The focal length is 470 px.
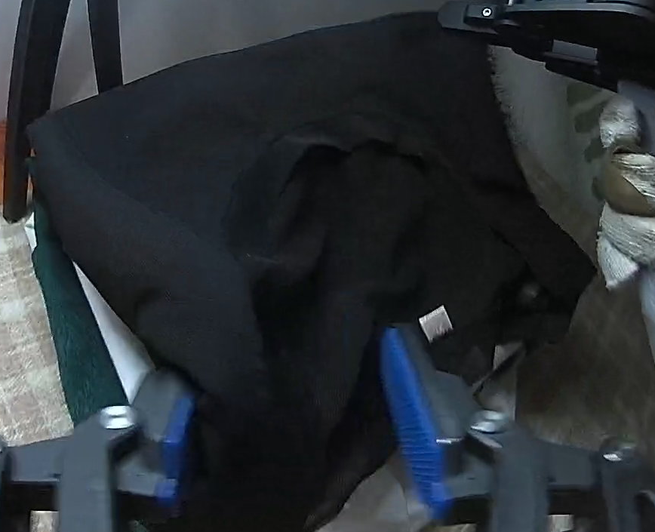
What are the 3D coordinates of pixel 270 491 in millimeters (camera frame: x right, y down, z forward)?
(-12, 53, 98)

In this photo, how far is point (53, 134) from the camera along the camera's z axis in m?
0.154

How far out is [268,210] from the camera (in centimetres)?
17.1

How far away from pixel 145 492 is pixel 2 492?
0.025 metres

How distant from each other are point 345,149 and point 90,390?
142 mm

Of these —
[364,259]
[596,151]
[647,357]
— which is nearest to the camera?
[364,259]

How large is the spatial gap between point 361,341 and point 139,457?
0.092 m

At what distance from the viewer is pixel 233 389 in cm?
9.3

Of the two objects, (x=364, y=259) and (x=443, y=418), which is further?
(x=364, y=259)

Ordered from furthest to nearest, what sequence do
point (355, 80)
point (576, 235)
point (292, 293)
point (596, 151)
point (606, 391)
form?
point (596, 151)
point (576, 235)
point (606, 391)
point (355, 80)
point (292, 293)

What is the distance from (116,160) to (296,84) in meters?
0.094

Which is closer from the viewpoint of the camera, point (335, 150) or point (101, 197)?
point (101, 197)

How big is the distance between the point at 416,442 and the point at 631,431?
328 mm

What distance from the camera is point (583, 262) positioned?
0.241 meters

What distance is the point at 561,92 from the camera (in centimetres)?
52.2

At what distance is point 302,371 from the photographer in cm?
13.1

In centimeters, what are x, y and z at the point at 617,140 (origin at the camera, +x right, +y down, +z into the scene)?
(13.0, -5.1, 17.1)

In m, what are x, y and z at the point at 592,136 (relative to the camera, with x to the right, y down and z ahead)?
(0.356, -0.160, 0.526)

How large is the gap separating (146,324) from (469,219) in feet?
0.544

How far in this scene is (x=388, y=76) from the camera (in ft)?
0.750

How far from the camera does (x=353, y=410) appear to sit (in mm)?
136

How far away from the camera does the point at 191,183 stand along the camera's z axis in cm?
16.2

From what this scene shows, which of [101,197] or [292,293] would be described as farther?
[292,293]
